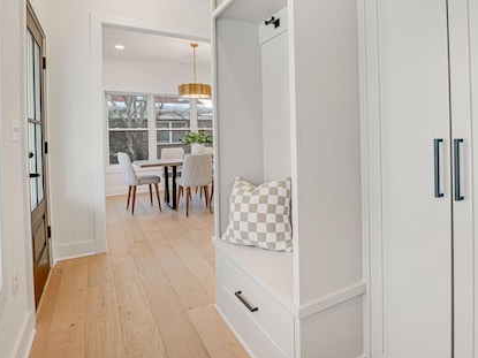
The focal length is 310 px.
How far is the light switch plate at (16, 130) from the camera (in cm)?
152.0
